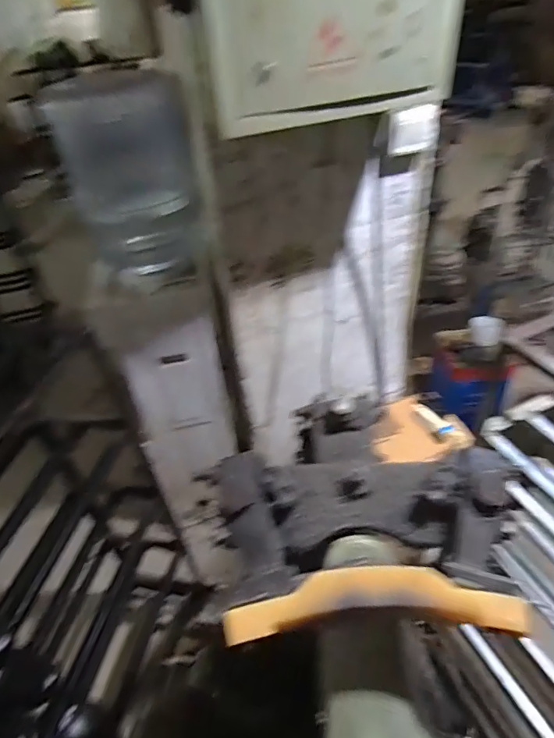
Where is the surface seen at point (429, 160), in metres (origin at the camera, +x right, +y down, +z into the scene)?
(0.350, -0.478, 1.065)

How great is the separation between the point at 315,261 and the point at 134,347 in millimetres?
489

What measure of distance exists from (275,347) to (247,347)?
2.90 inches

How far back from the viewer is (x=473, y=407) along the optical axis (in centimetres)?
185.7

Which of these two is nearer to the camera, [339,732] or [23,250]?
[339,732]

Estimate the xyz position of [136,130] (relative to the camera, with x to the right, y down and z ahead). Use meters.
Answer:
(-0.296, -0.501, 0.976)

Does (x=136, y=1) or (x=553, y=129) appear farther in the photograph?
(x=553, y=129)

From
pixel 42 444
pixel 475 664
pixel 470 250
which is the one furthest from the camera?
pixel 470 250

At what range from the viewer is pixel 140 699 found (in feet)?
4.015

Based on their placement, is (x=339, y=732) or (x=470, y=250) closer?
(x=339, y=732)

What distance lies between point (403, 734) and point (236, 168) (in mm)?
890

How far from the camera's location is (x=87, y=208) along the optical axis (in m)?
1.063

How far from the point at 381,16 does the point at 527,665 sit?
4.507 feet

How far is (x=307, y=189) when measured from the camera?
0.981m

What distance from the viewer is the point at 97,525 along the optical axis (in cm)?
102.1

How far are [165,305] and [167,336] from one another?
0.256ft

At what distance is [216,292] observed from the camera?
4.114 ft

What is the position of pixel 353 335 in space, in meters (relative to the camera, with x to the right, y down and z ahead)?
(0.216, -0.095, 1.303)

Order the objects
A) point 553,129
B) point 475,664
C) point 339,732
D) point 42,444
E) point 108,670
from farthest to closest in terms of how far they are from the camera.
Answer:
point 553,129 > point 108,670 > point 475,664 > point 42,444 > point 339,732

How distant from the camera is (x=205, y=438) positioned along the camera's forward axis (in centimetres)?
138.1

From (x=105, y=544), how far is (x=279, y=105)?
1.082 metres

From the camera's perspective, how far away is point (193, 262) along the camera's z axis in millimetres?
1159

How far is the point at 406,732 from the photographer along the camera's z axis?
33.7 cm
